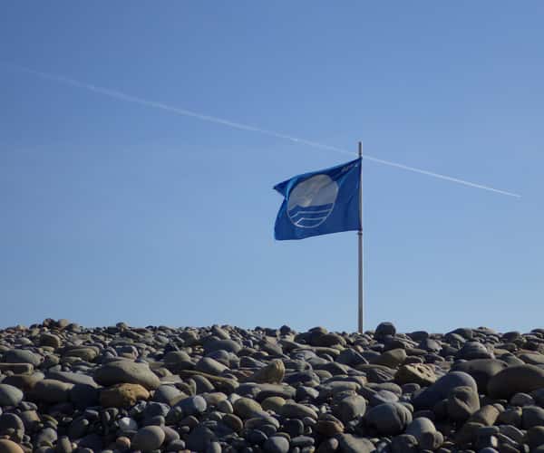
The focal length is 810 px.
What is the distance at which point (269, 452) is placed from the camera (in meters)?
6.35

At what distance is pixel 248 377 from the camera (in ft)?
27.5

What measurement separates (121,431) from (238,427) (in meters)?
1.05

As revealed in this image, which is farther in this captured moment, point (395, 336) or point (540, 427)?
point (395, 336)

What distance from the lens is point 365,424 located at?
6.66 m

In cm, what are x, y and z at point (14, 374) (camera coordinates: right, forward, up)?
(-270, 845, -156)

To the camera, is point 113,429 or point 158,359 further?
point 158,359

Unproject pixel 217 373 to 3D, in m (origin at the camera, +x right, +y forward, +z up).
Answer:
(-0.58, 8.46, -1.55)

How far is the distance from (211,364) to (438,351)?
321 centimetres

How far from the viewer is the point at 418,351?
31.8 feet

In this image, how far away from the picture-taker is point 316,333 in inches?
432

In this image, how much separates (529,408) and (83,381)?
4216 mm

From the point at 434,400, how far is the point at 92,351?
4562mm

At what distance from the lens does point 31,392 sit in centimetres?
786

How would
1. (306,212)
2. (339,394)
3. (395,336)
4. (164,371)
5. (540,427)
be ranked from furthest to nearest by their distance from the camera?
(306,212)
(395,336)
(164,371)
(339,394)
(540,427)

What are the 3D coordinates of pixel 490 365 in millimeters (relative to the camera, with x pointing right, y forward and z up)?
(2096, 7711, -1332)

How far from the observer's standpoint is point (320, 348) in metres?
10.2

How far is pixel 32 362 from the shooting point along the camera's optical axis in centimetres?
923

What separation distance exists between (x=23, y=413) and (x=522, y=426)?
14.5 ft

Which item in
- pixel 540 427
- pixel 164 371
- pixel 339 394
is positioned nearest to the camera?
pixel 540 427

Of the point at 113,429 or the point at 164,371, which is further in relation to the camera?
the point at 164,371

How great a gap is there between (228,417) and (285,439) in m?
0.63

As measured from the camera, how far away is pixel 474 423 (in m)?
6.36
